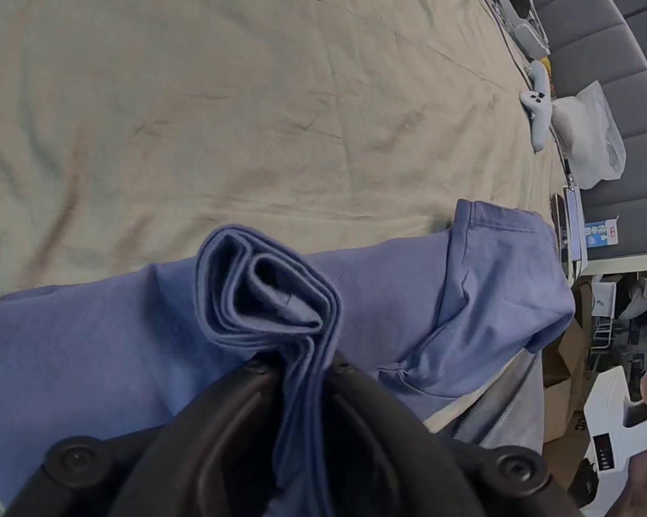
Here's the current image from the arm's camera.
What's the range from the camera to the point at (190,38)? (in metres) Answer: That's 0.119 m.
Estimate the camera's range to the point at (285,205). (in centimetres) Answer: Somewhere near 14.8 cm.
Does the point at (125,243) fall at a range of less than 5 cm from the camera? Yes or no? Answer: No
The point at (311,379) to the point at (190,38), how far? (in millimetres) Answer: It comes to 179 mm.
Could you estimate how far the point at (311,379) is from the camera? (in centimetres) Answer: Approximately 9.1 cm.
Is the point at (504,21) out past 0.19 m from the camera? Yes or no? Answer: Yes
